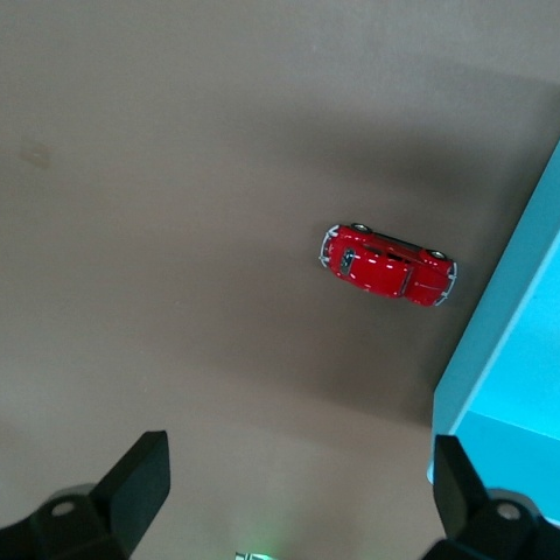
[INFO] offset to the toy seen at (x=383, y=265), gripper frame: right by 51mm / up by 49mm / forward by 205mm
